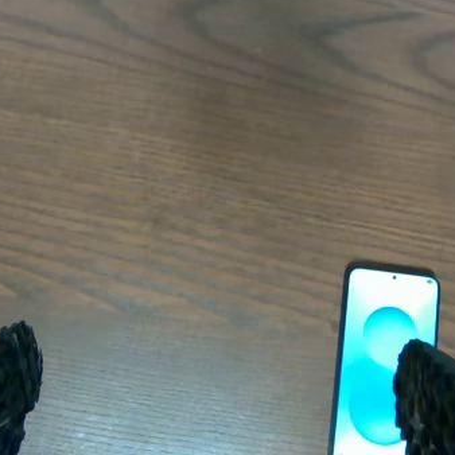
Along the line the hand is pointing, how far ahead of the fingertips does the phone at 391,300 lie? Roughly 8.2 inches
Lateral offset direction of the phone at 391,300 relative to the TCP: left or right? Right
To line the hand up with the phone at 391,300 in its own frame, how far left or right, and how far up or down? Right by 5.4 inches; down by 5.5 inches
